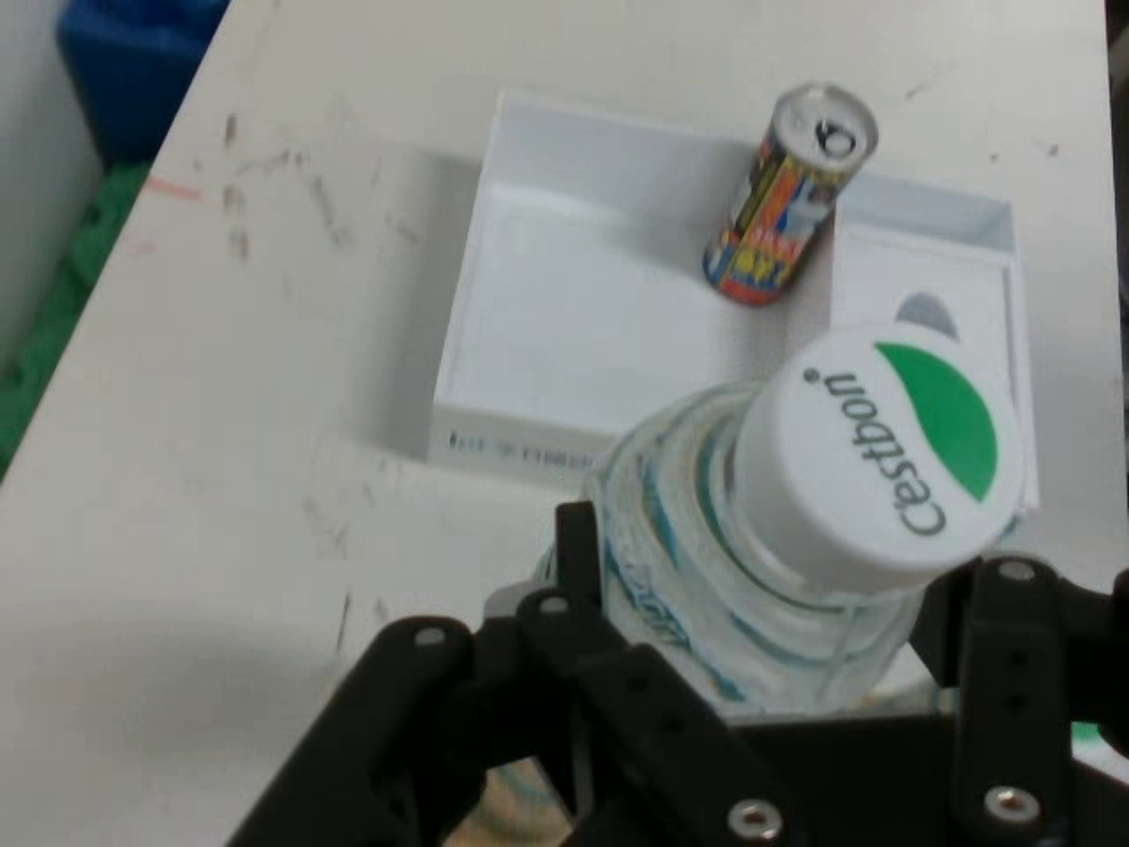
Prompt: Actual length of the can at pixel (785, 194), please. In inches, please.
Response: 5.3

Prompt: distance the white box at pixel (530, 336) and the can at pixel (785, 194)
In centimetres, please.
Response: 16.0

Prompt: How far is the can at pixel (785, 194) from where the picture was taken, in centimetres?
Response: 54.9

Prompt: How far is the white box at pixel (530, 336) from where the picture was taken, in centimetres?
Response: 60.7

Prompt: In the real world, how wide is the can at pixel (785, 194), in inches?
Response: 1.9

